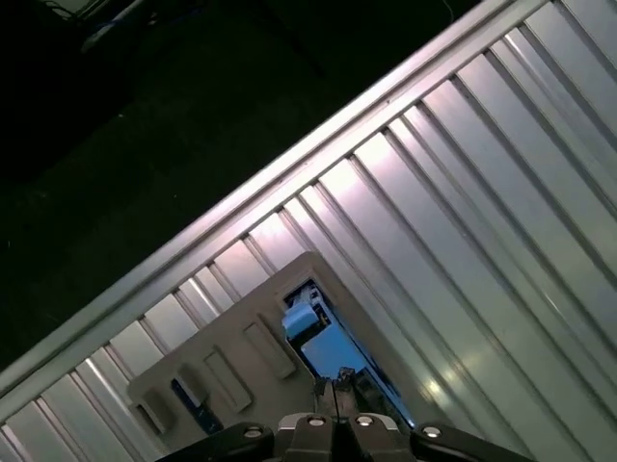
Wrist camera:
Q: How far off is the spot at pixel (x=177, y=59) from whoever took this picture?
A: Roughly 46 in.
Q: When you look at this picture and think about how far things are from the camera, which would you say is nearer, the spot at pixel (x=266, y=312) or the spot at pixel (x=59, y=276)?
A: The spot at pixel (x=266, y=312).
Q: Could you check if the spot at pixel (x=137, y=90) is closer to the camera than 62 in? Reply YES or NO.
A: YES.
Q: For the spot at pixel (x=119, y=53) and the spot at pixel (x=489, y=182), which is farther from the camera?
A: The spot at pixel (x=119, y=53).
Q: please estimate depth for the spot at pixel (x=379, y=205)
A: Roughly 13 in.
